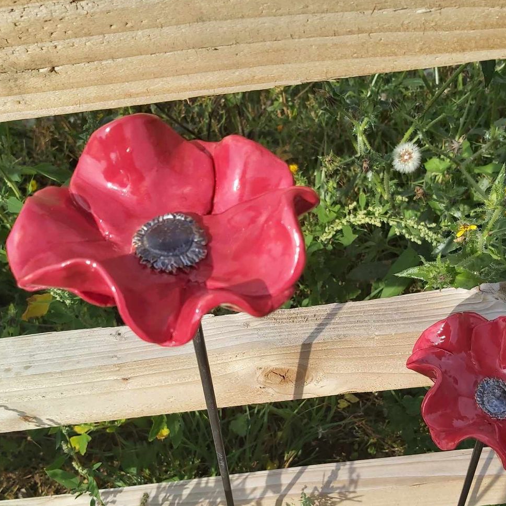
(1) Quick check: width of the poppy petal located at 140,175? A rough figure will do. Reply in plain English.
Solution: The physical width of the poppy petal located at 140,175 comes out to 5 centimetres.
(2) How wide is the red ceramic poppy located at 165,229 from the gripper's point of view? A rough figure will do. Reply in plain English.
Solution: The red ceramic poppy located at 165,229 is approximately 11 centimetres in width.
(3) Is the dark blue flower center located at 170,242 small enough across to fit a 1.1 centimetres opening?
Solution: no
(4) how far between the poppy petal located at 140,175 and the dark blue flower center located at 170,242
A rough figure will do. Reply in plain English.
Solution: Taking depth into account, the poppy petal located at 140,175 and the dark blue flower center located at 170,242 are 4 centimetres apart.
